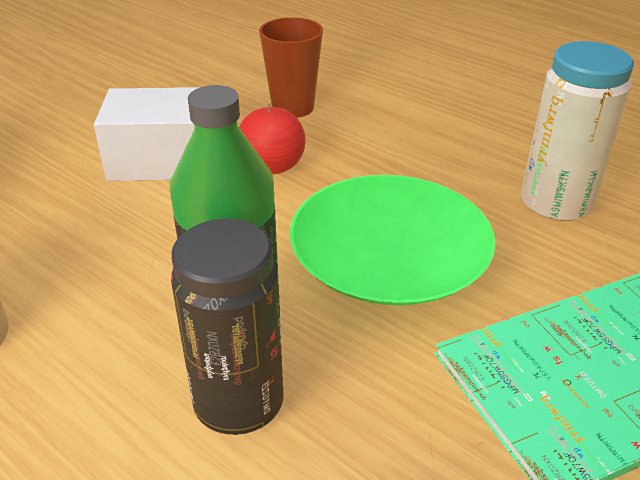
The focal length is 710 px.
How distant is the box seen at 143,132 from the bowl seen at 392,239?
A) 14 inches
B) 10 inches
B) 10 inches
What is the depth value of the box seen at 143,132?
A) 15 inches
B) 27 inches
B) 27 inches
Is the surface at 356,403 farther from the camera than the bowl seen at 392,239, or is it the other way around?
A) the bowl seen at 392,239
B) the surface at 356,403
A) the bowl seen at 392,239
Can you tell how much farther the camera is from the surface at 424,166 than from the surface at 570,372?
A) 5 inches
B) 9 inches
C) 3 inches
B) 9 inches
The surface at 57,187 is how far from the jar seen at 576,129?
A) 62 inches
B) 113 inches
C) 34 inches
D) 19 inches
D) 19 inches
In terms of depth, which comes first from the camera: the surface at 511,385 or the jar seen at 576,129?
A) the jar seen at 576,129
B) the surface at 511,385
B) the surface at 511,385
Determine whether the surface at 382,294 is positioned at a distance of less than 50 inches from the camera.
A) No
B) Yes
B) Yes
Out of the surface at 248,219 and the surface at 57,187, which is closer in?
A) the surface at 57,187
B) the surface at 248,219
B) the surface at 248,219
